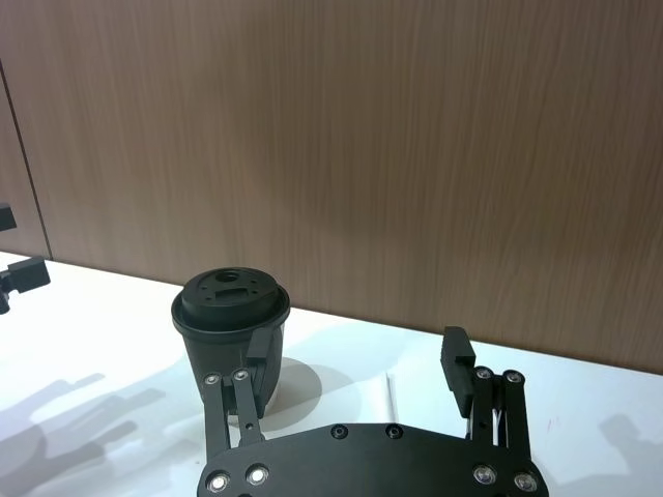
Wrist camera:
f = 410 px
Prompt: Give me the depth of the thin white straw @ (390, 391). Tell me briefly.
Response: 363 mm from the camera.

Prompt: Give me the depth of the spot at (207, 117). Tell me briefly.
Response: 444 mm from the camera.

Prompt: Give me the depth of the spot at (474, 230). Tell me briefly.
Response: 395 mm from the camera.

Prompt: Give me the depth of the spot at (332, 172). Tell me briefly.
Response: 422 mm from the camera.

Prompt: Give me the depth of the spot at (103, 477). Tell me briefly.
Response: 280 mm from the camera.

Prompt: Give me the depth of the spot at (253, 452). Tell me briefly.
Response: 108 mm from the camera.

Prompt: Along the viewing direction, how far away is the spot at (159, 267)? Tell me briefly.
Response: 552 mm, roughly.

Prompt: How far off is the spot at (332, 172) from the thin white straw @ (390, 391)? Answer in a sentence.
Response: It's about 221 mm.

